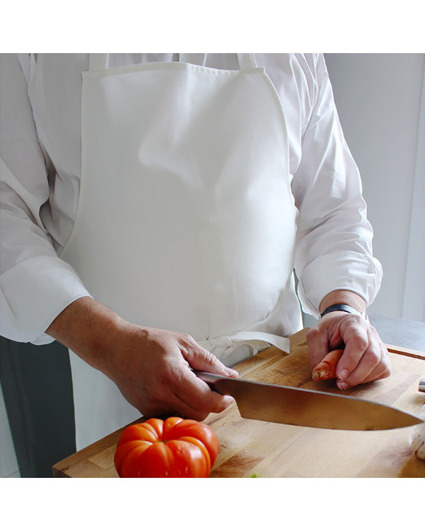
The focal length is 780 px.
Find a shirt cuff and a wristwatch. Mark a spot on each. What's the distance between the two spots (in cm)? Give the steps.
Shirt cuff: at (338, 279), depth: about 116.7 cm
Wristwatch: at (344, 309), depth: about 112.8 cm
Difference in the image plane: about 4.4 cm
Depth difference = 116.7 - 112.8 = 3.9 cm
Distance = sqrt(difference in the image plane^2 + depth difference^2) = sqrt(4.4^2 + 3.9^2) = 5.9 cm
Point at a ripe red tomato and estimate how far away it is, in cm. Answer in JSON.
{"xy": [167, 448], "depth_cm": 85.3}
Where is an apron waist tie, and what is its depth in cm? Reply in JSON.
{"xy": [243, 339], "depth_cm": 110.0}
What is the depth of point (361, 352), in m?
1.030
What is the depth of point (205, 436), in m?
0.875
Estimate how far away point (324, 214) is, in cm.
123.1
